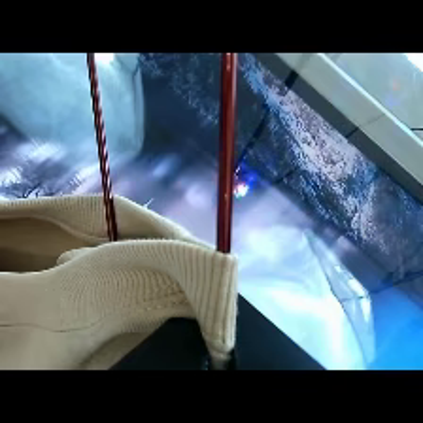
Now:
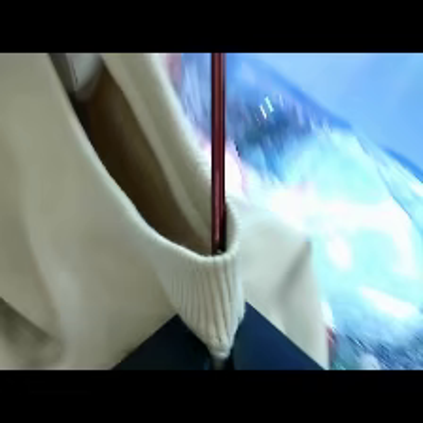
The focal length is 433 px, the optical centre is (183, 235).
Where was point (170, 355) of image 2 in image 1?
on the gripper
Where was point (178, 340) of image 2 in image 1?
on the gripper
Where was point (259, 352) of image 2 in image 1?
on the gripper
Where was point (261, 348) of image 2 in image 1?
on the gripper
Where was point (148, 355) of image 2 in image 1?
on the gripper
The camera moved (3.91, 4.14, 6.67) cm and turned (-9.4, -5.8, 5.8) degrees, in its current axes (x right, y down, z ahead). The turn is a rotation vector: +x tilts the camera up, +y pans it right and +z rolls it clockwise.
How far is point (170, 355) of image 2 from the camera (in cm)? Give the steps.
Same point in image 1: it moves with the camera, so can't triangulate
Depth by eye ≈ 10.9 cm
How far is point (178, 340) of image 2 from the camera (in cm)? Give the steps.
Same point in image 1: it moves with the camera, so can't triangulate
Depth by eye ≈ 11.7 cm
